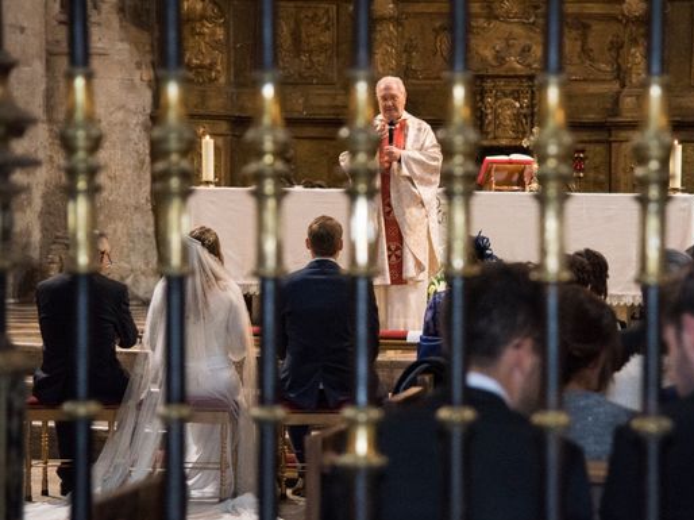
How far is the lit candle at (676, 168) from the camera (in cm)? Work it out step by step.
Opposite edges: (676, 139), (675, 191)
Actual size ≈ 29.3 cm
Apparent size = √((676 − 675)² + (191 − 139)²) = 52 px
Focal length ≈ 3150 px
Depth = focal length × actual size ÷ apparent size = 3150 × 29.3 ÷ 52 = 1774.9 cm
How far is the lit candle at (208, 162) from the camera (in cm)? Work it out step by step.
Opposite edges: (207, 133), (208, 184)
Actual size ≈ 29.6 cm
Apparent size = √((208 − 207)² + (184 − 133)²) = 51 px
Depth = focal length × actual size ÷ apparent size = 3150 × 29.6 ÷ 51 = 1828.2 cm
